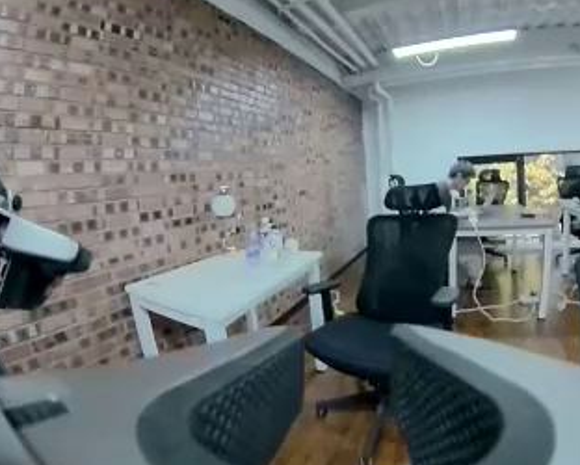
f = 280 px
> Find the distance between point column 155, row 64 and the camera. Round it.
1.3 meters
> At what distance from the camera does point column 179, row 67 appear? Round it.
1.4 meters
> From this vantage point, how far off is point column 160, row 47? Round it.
1.3 meters
